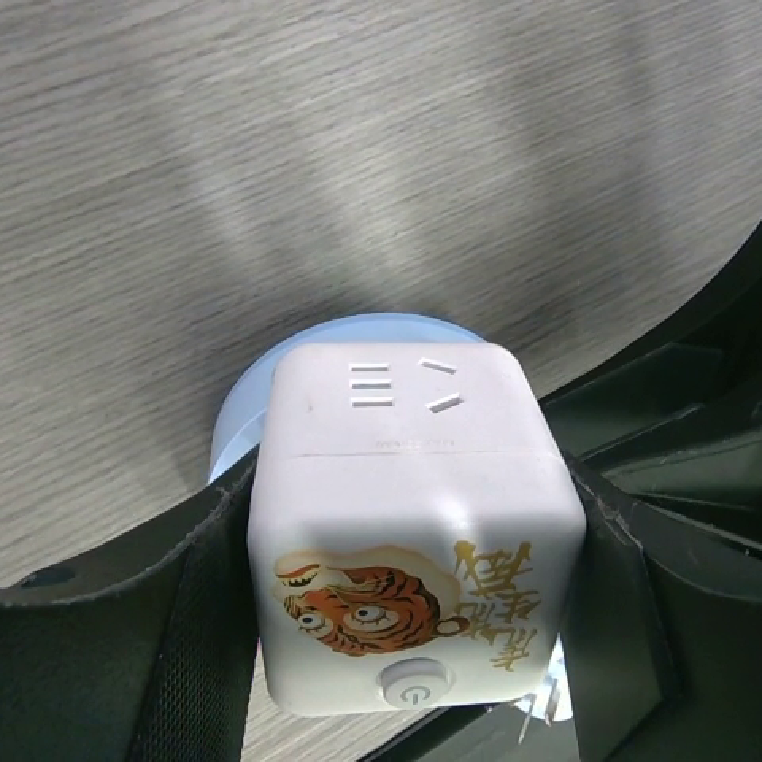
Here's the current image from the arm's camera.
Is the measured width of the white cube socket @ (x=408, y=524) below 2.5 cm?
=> No.
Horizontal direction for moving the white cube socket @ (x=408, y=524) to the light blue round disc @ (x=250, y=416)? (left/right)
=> Left.
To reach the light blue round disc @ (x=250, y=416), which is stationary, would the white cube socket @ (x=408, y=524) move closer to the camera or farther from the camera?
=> Farther.
